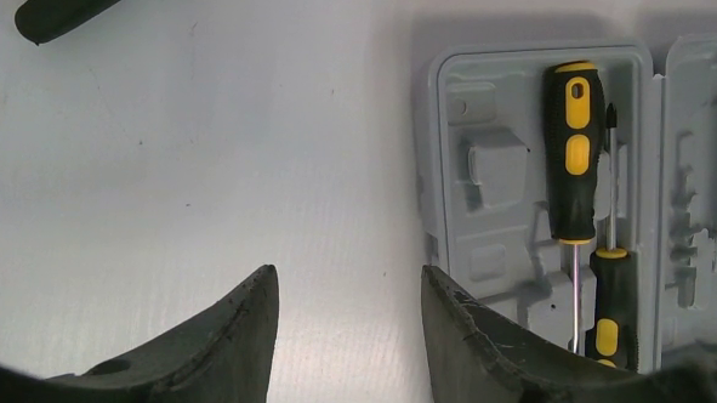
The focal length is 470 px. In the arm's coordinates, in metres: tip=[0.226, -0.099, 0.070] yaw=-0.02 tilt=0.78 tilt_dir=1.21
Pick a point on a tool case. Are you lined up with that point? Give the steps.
Tool case: pixel (479, 97)
Going straight down, the gripper lands at: (305, 242)
Gap right in the image ~ 0.081 m
Gap up in the image ~ 0.064 m
Image right, in the arm's axes = (cos(yaw), sin(yaw)) = (cos(-0.02), sin(-0.02)) = (1.000, -0.020)
Image up, in the arm's axes = (-sin(yaw), cos(yaw)) = (0.020, 1.000)
Move = gap right * image right + gap up * image up = 0.081 * (1.000, -0.020) + 0.064 * (0.020, 1.000) = (0.082, 0.062) m
Goal = tip + move = (0.226, -0.099) + (0.082, 0.062) = (0.308, -0.037) m
Length of the move = sqrt(0.082**2 + 0.062**2) = 0.103 m
Lined up (within 0.02 m)? 0.103 >= 0.02, so no
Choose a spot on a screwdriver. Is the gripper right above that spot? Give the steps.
Screwdriver: pixel (574, 100)
Going straight down, the gripper lands at: (305, 242)
Gap right in the image ~ 0.119 m
Gap up in the image ~ 0.061 m
Image right, in the arm's axes = (cos(yaw), sin(yaw)) = (cos(-0.02), sin(-0.02)) = (1.000, -0.020)
Image up, in the arm's axes = (-sin(yaw), cos(yaw)) = (0.020, 1.000)
Move = gap right * image right + gap up * image up = 0.119 * (1.000, -0.020) + 0.061 * (0.020, 1.000) = (0.120, 0.059) m
Goal = tip + move = (0.226, -0.099) + (0.120, 0.059) = (0.346, -0.040) m
Length of the move = sqrt(0.120**2 + 0.059**2) = 0.134 m
Lined up (within 0.02 m)? 0.134 >= 0.02, so no
